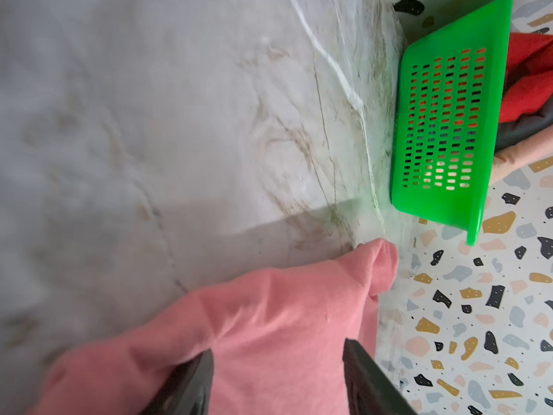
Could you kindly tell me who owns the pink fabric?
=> I can't tell from the photo.
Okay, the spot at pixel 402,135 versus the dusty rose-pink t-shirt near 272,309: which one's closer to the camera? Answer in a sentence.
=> I'd say the dusty rose-pink t-shirt near 272,309.
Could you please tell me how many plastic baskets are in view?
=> There is one plastic basket in view.
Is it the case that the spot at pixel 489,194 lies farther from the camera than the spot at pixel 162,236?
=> yes
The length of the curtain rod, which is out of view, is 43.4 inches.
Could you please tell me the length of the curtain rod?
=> 43.4 inches.
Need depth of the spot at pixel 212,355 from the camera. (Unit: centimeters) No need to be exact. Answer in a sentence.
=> I'd estimate 9 centimeters.
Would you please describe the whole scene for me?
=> A piece of pink fabric lies on a grey, marble-patterned surface, with the dark tips of a gripper near it. Beyond it, a bright green basket holding red, dark and light pinkish fabric sits on a speckled terrazzo-style surface.
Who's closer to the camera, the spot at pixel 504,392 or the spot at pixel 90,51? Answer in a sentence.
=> The spot at pixel 90,51 is nearer.
